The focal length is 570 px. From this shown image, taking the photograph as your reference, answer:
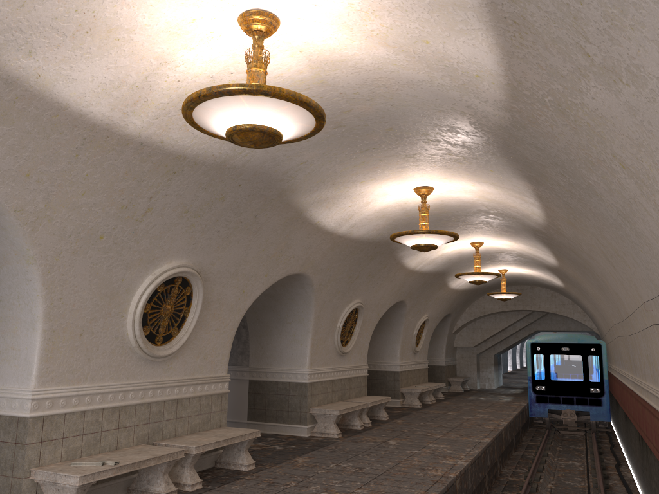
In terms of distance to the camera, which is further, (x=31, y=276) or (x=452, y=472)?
(x=452, y=472)

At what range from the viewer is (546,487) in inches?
458

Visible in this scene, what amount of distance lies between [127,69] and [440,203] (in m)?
6.06

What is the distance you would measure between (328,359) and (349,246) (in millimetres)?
2801

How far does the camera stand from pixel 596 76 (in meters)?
2.87

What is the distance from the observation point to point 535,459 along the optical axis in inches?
509

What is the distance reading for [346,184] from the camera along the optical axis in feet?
25.8

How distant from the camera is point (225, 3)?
3.95 m

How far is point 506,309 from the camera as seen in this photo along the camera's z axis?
70.7 ft

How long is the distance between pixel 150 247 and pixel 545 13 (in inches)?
190

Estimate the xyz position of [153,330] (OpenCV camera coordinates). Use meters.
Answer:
(-2.24, 1.06, 7.25)

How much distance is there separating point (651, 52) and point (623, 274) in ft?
16.2

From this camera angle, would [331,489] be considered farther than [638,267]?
Yes

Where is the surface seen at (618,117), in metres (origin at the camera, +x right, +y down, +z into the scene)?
(1.55, -0.70, 3.07)

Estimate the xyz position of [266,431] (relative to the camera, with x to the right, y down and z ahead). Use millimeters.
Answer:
(-1200, 3526, 10913)

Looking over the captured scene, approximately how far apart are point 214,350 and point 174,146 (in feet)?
11.4

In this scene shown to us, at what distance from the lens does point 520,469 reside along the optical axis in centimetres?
1293

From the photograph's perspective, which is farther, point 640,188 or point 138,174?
point 138,174

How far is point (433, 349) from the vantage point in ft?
71.7

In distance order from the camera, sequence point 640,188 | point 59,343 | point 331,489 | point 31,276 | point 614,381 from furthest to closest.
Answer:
point 614,381
point 331,489
point 59,343
point 31,276
point 640,188

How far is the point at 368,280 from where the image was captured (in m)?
12.1

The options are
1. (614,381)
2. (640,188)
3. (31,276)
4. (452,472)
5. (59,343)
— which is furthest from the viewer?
(614,381)

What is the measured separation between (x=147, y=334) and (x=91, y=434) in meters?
1.48
